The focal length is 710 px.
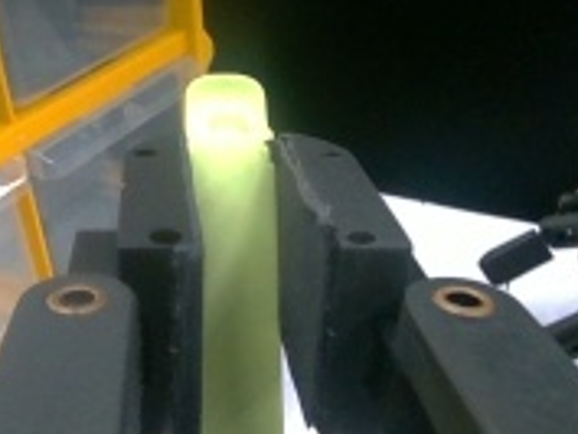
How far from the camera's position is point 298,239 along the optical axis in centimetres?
9.7

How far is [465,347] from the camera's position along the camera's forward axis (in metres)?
0.074

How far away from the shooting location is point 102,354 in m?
0.067

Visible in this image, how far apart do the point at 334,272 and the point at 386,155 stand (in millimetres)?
580

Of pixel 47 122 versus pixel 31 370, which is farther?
pixel 47 122

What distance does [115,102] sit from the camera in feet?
1.047

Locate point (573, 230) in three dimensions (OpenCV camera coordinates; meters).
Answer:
(0.164, 0.009, 0.446)

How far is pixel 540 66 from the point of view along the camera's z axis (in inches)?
22.88

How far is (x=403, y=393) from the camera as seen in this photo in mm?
82

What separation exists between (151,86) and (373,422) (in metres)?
0.273

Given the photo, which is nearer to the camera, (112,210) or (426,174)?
(112,210)

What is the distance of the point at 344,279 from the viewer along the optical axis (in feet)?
0.284

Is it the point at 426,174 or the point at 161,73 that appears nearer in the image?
the point at 161,73

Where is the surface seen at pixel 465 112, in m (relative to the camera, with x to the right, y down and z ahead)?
(0.141, -0.085, 0.617)

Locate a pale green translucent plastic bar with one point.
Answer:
(233,298)

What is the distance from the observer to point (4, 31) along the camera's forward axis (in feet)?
0.848

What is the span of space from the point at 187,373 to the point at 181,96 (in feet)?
0.940

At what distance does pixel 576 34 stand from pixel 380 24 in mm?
145
